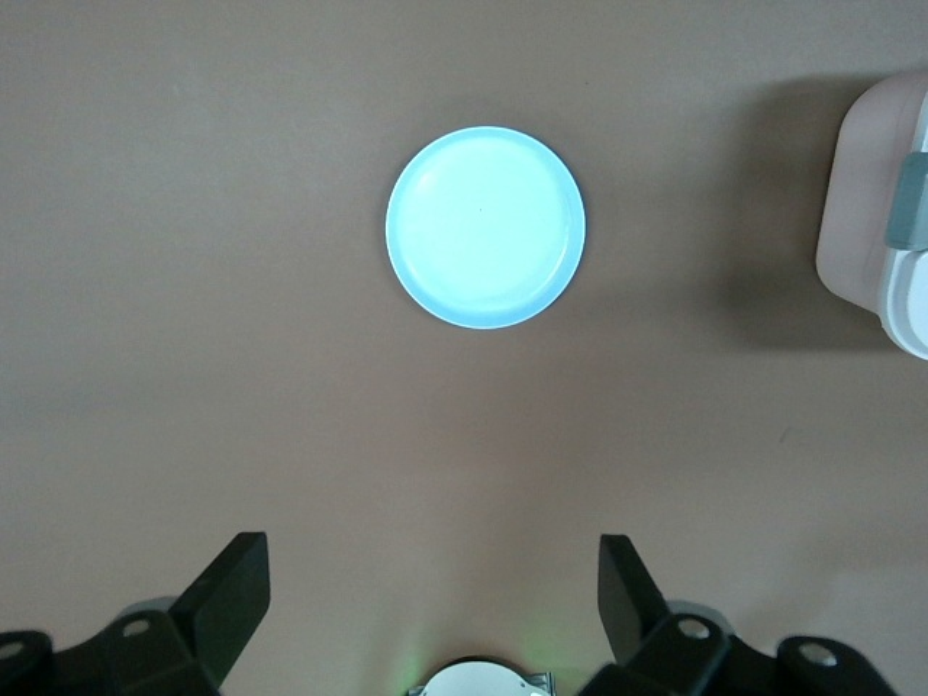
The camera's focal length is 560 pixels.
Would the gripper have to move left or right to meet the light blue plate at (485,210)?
right
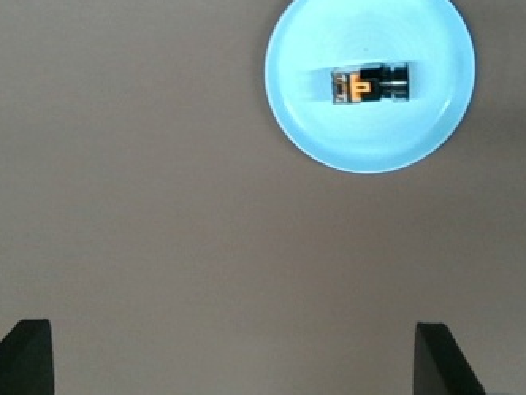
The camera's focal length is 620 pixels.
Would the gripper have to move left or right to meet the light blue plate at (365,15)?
right
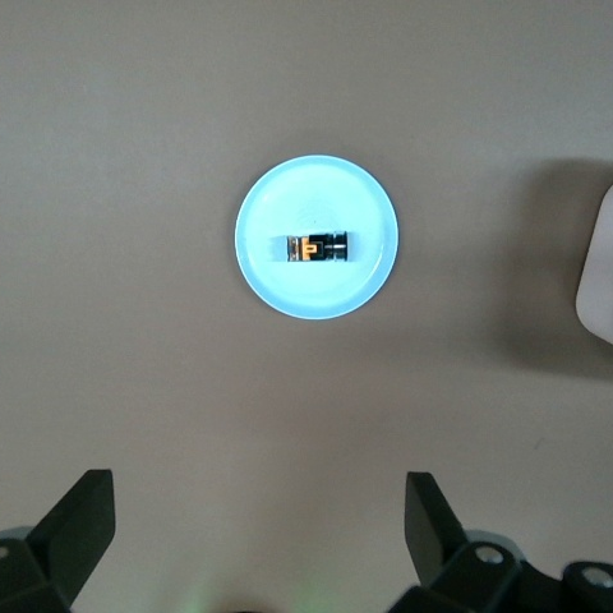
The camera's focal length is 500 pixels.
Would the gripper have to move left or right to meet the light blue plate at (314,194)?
right
